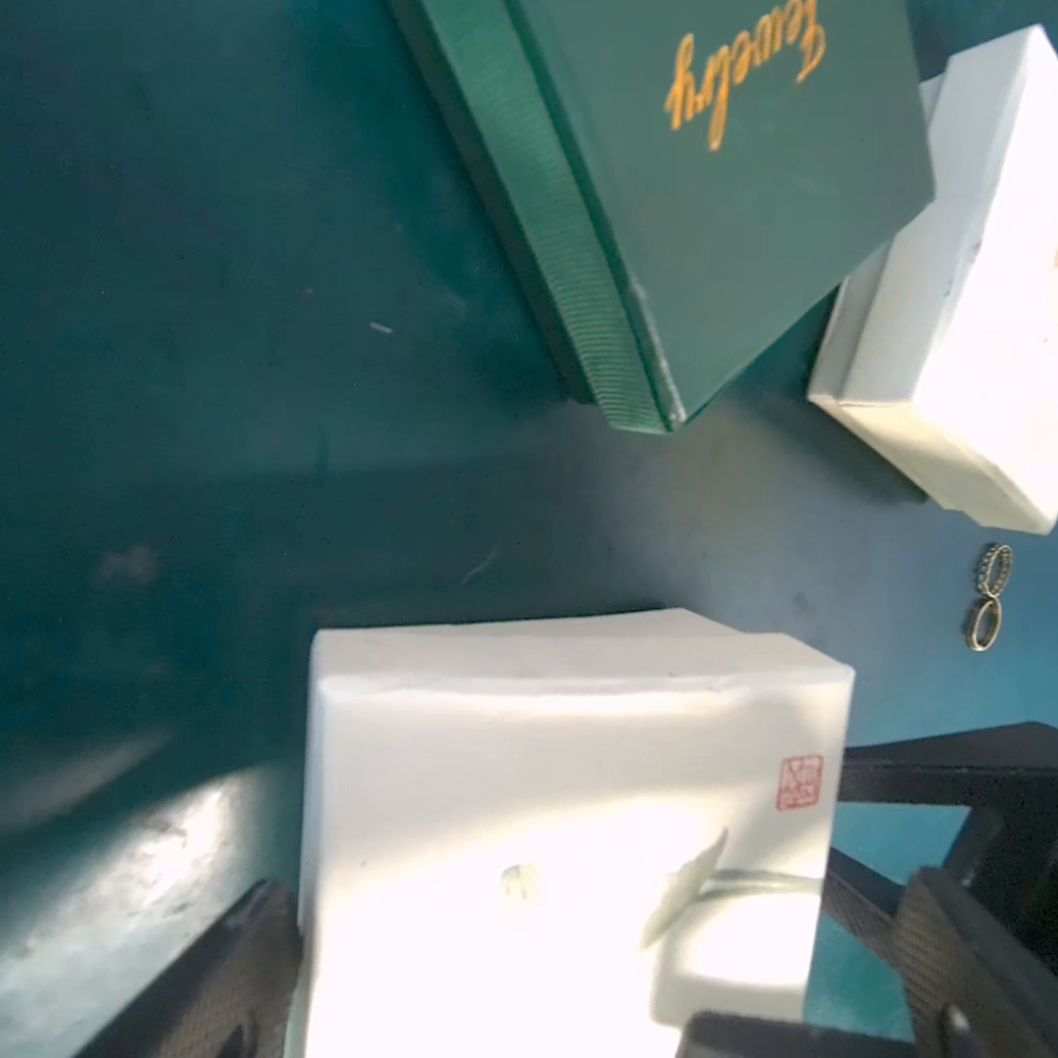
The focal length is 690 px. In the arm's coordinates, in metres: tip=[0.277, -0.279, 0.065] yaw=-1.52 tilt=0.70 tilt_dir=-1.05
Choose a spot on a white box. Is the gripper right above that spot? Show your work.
White box: at (978, 280)
Spot straight below the gripper: (578, 850)
Gap right in the image ≈ 0.110 m
Gap up in the image ≈ 0.082 m
Image right, in the arm's axes = (cos(yaw), sin(yaw)) = (cos(-1.52), sin(-1.52)) = (0.051, -0.999)
Image up, in the arm's axes = (-sin(yaw), cos(yaw)) = (0.999, 0.051)
Move = gap right × image right + gap up × image up = 0.110 × (0.051, -0.999) + 0.082 × (0.999, 0.051) = (0.088, -0.106) m
Goal = tip + move = (0.277, -0.279) + (0.088, -0.106) = (0.365, -0.385) m
Length of the move = √(0.088² + (-0.106)²) = 0.138 m
Lined up (within 0.02 m)? 0.138 ≥ 0.02, so no
